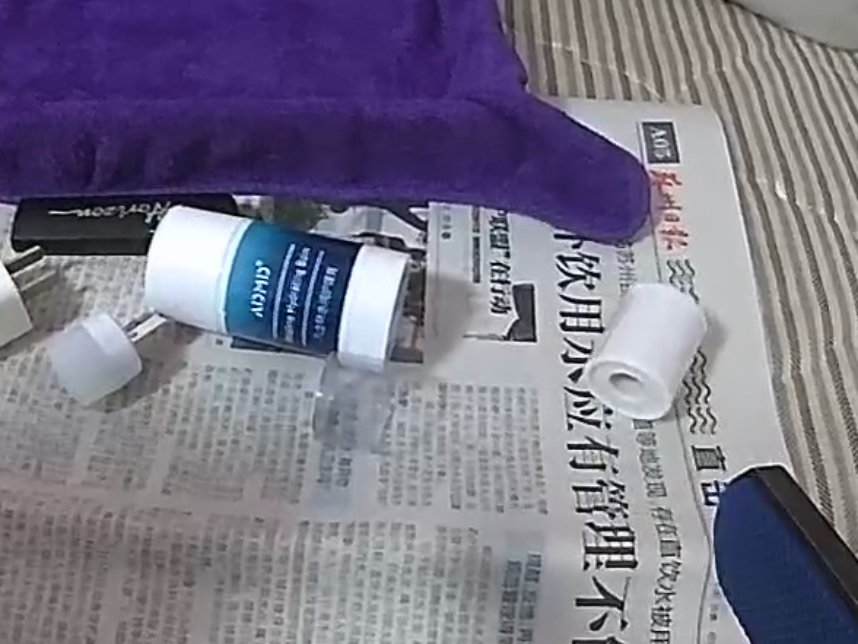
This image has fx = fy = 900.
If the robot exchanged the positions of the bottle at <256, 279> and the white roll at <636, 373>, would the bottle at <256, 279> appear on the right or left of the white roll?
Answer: right
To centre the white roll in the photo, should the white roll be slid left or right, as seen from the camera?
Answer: left
